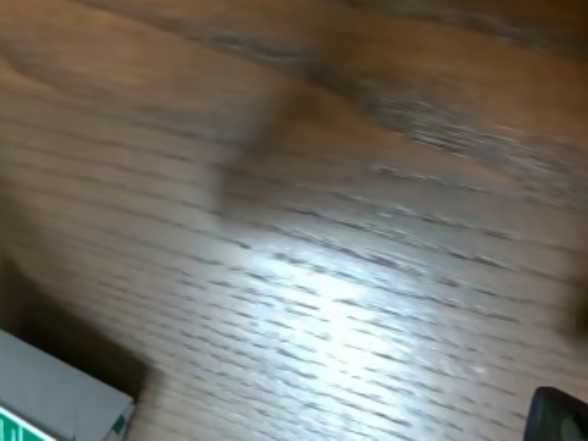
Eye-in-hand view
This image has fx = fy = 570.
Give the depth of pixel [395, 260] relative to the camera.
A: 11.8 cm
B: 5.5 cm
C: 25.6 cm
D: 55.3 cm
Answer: A
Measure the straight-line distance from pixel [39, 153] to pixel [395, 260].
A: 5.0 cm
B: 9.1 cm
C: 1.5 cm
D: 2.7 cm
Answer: B
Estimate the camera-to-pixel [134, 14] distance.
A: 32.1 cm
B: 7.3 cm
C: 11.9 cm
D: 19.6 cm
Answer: C
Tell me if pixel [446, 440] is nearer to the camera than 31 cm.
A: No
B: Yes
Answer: B
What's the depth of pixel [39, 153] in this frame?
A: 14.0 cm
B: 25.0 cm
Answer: A
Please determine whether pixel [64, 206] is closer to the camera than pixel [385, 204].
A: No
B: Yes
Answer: A
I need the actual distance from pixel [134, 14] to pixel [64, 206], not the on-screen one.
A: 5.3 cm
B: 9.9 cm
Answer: A
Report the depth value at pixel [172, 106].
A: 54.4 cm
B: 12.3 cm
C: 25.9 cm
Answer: B
